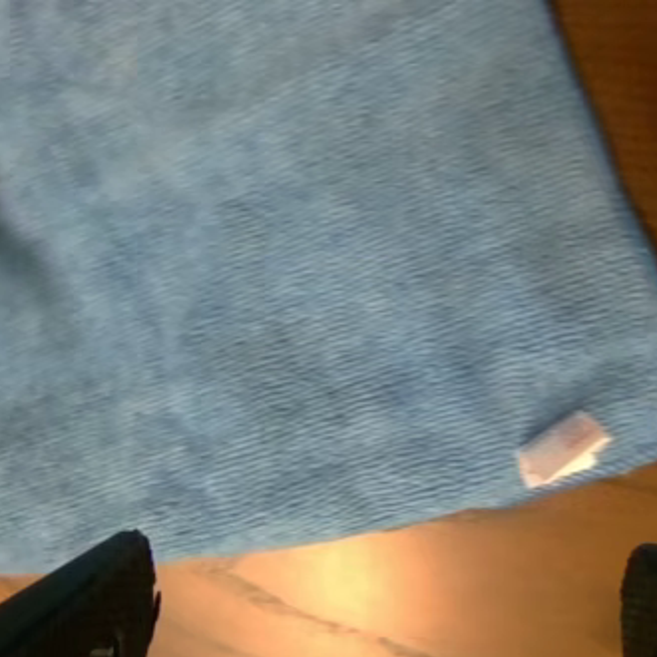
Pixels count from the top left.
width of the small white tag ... 1.5 cm
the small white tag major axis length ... 2.8 cm
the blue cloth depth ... 20.6 cm
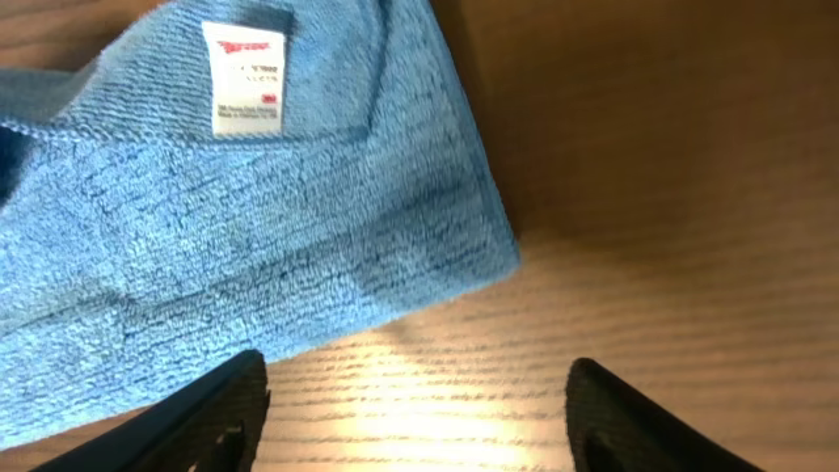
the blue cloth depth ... 15.4 cm
